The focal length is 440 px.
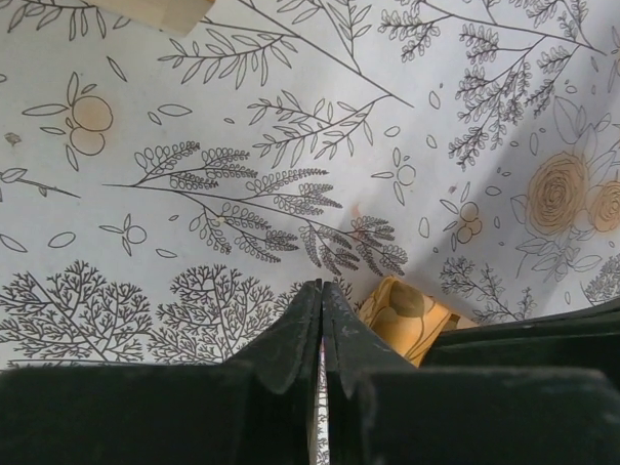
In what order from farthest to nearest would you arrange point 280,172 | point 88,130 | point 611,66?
point 611,66 > point 280,172 > point 88,130

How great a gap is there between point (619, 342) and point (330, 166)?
0.352ft

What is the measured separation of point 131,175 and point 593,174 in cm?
20.3

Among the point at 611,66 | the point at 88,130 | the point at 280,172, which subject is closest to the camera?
the point at 88,130

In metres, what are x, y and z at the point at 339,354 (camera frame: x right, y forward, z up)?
(0.006, 0.083, -0.023)

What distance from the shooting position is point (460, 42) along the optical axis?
0.160 m

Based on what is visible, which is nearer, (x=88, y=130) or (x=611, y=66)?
(x=88, y=130)

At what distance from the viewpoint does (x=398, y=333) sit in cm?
16.6

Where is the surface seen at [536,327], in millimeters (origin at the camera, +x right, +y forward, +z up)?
(75, 142, -31)

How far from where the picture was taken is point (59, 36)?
0.384 feet

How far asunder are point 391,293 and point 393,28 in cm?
9.6

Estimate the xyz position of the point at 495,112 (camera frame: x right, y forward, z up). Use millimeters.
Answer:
(75, 174, 48)

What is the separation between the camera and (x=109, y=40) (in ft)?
0.398

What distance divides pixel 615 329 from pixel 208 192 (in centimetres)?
13.3

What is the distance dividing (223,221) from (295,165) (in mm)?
30

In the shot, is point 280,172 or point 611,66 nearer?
point 280,172

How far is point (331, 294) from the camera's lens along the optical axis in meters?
0.128

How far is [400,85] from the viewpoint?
0.510 ft

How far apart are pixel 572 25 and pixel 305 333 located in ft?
0.567

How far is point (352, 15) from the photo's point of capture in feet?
0.468

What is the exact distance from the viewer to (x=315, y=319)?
0.106 m

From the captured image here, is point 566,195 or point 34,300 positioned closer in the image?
point 34,300

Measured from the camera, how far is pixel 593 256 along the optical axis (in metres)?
0.222
